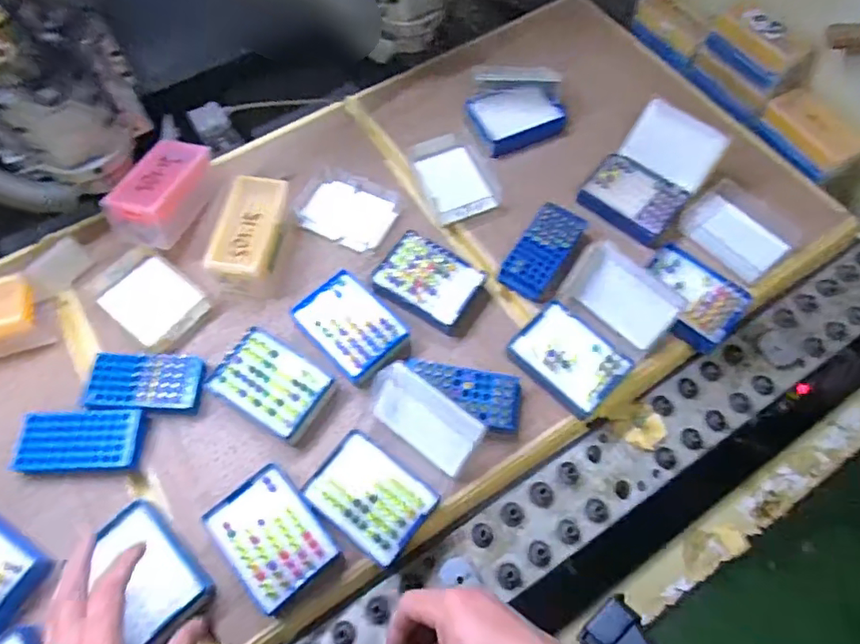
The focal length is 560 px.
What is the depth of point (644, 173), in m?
0.634
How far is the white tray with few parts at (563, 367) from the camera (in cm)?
57.7
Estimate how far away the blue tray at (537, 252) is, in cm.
63.3
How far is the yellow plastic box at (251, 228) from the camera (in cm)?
62.6
